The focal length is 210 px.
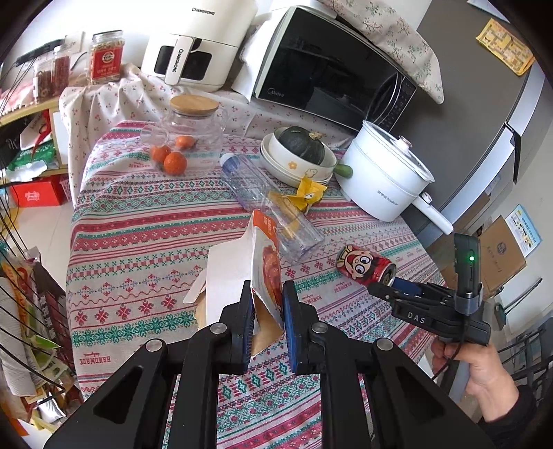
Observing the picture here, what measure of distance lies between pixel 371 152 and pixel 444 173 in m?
0.390

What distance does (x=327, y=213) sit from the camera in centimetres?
42.3

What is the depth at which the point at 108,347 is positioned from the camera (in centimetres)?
14.5

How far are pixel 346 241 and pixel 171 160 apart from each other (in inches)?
13.66

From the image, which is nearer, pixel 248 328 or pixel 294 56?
pixel 248 328

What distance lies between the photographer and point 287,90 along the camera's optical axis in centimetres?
39.1

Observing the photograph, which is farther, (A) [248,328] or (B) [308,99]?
(B) [308,99]

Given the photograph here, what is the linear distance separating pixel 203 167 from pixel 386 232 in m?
0.445

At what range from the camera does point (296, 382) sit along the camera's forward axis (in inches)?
7.82

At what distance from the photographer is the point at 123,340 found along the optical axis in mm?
158

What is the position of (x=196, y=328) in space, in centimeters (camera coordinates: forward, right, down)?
(20.1, -8.0, 10.3)

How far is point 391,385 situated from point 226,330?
6.2 cm

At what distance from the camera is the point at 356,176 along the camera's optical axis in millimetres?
444

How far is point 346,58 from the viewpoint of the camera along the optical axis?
0.340 metres

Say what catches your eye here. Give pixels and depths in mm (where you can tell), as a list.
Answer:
- red cartoon-printed drink can (366, 269): 263 mm
- torn orange-and-white carton (242, 276)
- clear plastic bottle (269, 207)

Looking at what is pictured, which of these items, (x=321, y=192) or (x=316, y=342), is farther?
(x=321, y=192)

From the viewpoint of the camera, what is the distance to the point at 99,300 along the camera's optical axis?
169 millimetres

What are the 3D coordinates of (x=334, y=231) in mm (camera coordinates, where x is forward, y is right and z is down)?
(392, 122, -2)
